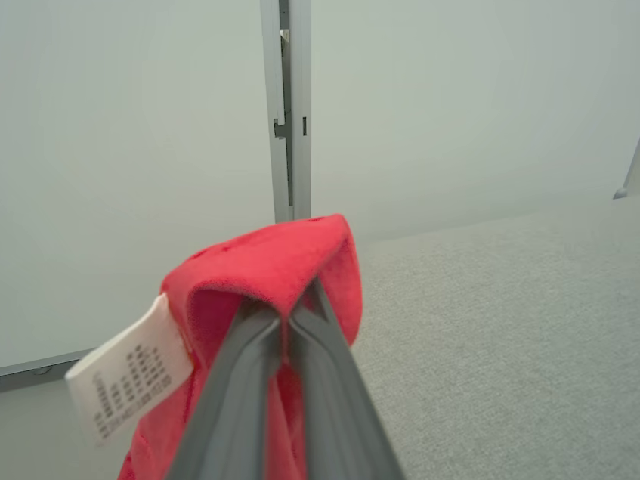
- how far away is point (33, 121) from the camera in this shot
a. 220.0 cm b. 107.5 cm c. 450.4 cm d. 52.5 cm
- d
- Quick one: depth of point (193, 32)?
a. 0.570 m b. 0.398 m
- a
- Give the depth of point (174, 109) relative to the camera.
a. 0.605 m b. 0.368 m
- a
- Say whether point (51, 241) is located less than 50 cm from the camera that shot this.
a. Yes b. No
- b
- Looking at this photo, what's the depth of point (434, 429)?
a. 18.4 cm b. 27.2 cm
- b
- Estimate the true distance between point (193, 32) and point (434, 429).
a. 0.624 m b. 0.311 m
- a
